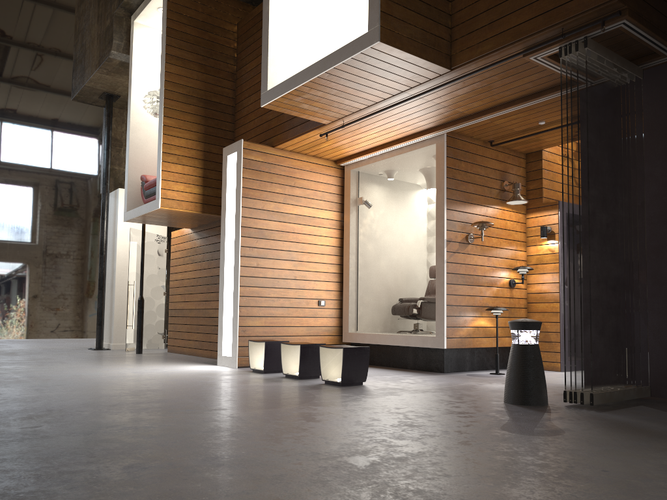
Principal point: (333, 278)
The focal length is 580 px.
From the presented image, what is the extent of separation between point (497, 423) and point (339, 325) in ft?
16.4

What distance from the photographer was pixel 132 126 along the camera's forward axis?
9.57m

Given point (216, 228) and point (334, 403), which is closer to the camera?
point (334, 403)

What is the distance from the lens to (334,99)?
6.32 meters

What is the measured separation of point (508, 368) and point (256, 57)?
6.17 meters

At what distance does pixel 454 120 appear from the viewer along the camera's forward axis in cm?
692

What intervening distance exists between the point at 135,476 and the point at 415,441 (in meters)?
1.50

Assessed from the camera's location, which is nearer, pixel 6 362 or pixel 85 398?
pixel 85 398

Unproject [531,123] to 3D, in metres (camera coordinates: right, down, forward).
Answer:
(2.40, -1.88, 6.98)

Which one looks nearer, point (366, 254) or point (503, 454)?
point (503, 454)

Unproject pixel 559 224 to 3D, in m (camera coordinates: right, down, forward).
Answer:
(3.07, -0.74, 7.82)

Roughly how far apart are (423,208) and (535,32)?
4913 mm

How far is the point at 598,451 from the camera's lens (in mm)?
3025

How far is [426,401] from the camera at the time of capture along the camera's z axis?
15.7 ft

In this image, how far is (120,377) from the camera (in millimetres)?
6265

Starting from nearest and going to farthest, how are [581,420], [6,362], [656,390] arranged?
[581,420]
[656,390]
[6,362]

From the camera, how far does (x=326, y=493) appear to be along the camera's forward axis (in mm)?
2235

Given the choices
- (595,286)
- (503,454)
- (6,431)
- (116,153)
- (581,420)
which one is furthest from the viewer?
(116,153)

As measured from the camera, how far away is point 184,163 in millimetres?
8547

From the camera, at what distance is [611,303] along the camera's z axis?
4737 mm

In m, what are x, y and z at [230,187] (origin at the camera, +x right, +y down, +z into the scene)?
(-1.42, -1.27, 8.01)

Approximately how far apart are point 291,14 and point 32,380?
492cm

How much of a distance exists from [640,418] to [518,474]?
6.62 ft
